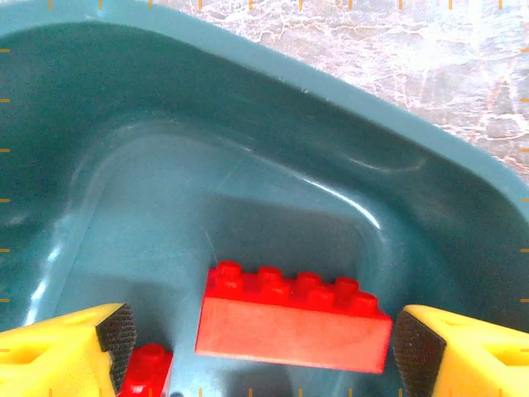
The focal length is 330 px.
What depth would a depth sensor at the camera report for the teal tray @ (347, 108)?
0.068 meters
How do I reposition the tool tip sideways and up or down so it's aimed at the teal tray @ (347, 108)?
0.017 meters to the right, 0.059 meters up
